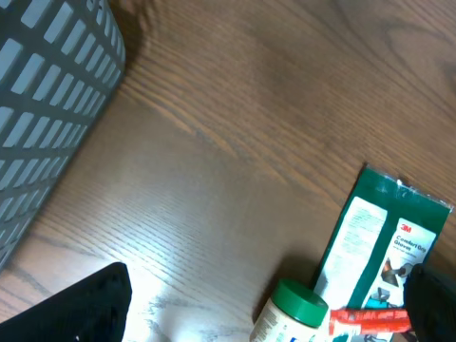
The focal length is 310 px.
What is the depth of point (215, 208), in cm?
38.5
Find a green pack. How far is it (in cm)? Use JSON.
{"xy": [392, 218], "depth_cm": 41.1}
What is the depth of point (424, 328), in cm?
8.4
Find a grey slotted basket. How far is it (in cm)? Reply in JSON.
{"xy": [42, 51], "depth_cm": 18.7}
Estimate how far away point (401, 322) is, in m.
0.41
